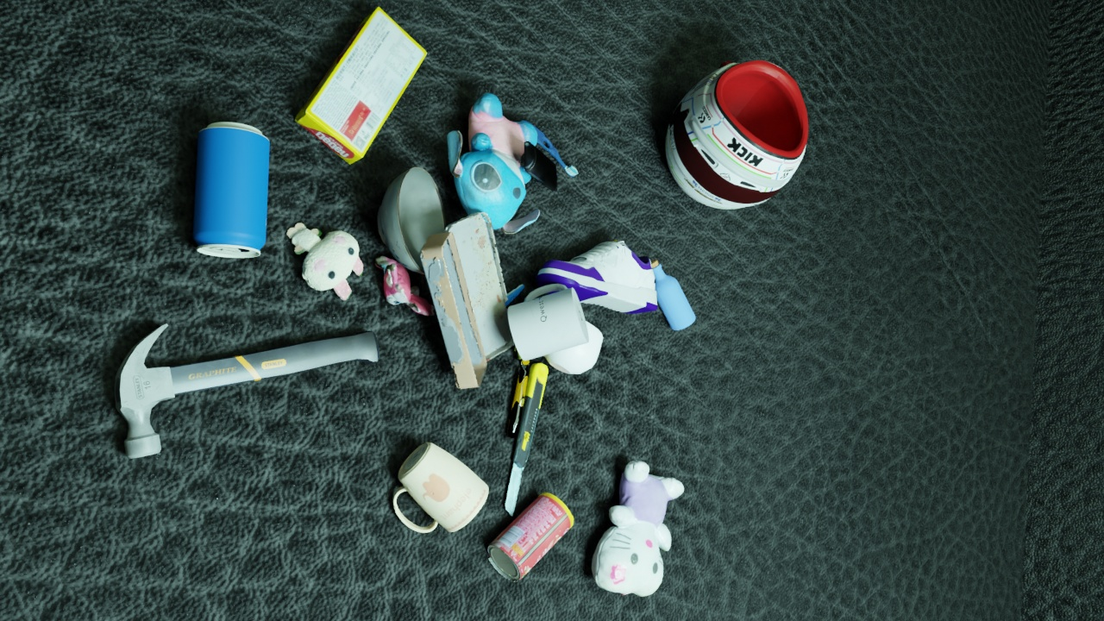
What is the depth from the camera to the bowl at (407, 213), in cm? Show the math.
Edge pixels: (411, 167), (411, 271)
Real size across the line of sight ≈ 14.0 cm
Size in pixels = 271 − 167 = 104 px
Focal length ≈ 790 px
Depth = focal length × real size ÷ size in pixels = 790 × 14.0 ÷ 104 = 106.3 cm
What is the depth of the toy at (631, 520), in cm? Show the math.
Edge pixels: (647, 463), (613, 593)
Real size across the line of sight ≈ 21.6 cm
Size in pixels = √((647 − 613)² + (593 − 463)²) = 134 px
Depth = focal length × real size ÷ size in pixels = 790 × 21.6 ÷ 134 = 127.3 cm
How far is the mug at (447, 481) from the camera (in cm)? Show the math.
Edge pixels: (402, 463), (472, 520)
Real size across the line of sight ≈ 12.1 cm
Size in pixels = √((472 − 402)² + (520 − 463)²) = 90 px
Depth = focal length × real size ÷ size in pixels = 790 × 12.1 ÷ 90 = 106.2 cm
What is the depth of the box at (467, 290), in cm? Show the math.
Edge pixels: (441, 232), (479, 385)
Real size across the line of sight ≈ 22.0 cm
Size in pixels = √((479 − 441)² + (385 − 232)²) = 158 px
Depth = focal length × real size ÷ size in pixels = 790 × 22.0 ÷ 158 = 110.0 cm
